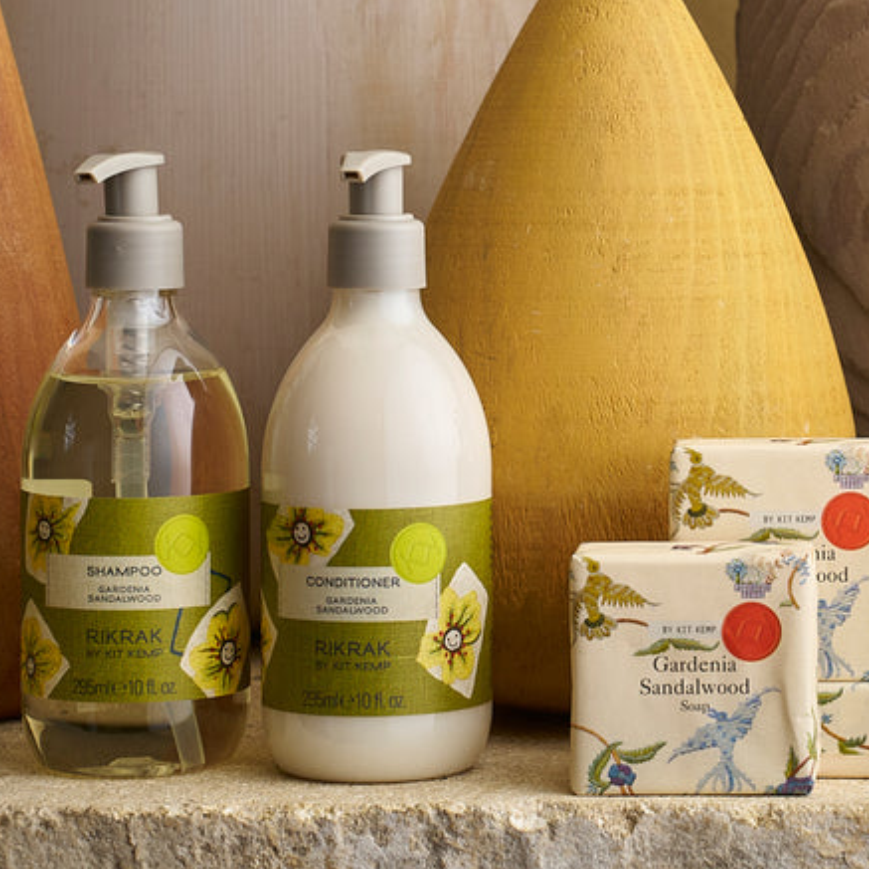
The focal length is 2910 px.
**Question:** I need the width of the floral patterned soap wrapper at (x=693, y=669). (Unit: cm)
**Answer:** 7.4 cm

**Question:** More than 1 cm wide: is that true of the bottle cap at (x=376, y=227)? (Y/N)
**Answer:** Y

**Question:** Next: overall length of the bottle cap at (x=376, y=227). (Unit: cm)
**Answer:** 4.0 cm

**Question:** Estimate the distance from the camera to the brown wooden cone at (x=16, y=295). (Unit: cm)
**Answer:** 95.4 cm

